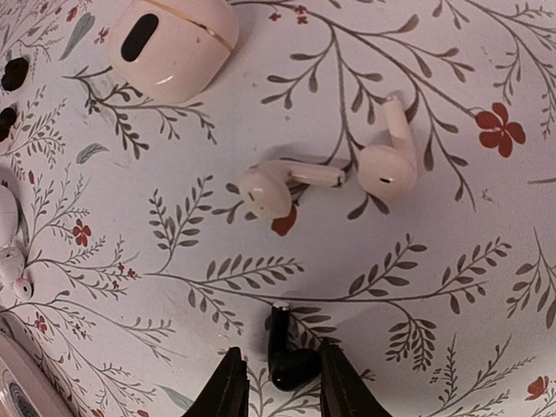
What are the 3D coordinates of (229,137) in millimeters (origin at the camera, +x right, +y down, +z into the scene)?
(-17, -24, 100)

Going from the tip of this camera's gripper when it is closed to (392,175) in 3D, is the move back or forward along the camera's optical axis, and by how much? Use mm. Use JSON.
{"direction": "back", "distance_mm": 19}

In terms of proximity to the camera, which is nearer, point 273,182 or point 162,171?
point 273,182

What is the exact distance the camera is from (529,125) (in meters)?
0.074

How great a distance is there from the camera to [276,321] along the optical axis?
0.096 m

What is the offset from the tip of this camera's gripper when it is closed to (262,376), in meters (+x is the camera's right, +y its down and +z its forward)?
(-0.008, 0.013, 0.007)

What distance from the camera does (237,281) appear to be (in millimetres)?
101

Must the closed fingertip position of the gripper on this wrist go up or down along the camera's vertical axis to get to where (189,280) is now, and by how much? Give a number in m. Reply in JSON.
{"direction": "up", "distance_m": 0.025}

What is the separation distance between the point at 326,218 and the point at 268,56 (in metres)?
0.060

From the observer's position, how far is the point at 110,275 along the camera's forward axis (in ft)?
0.386

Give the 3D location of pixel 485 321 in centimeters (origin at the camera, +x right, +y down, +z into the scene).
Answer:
(7.1, 3.9, 8.0)

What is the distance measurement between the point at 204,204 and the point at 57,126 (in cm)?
10.6

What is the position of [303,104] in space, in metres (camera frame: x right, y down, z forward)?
(0.008, -0.034, 0.094)

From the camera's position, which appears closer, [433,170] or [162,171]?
[433,170]

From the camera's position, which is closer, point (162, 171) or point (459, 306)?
point (459, 306)

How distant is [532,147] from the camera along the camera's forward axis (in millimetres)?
74

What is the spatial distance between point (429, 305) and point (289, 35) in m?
0.104

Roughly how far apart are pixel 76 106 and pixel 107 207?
0.060m

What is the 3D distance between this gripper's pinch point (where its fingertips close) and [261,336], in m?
0.012

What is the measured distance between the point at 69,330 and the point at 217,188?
0.419ft

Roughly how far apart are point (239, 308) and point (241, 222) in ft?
0.103

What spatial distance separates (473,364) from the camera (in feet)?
0.264

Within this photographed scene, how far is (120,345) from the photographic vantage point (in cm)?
11.9

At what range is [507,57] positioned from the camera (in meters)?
0.074

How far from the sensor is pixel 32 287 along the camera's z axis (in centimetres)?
13.9
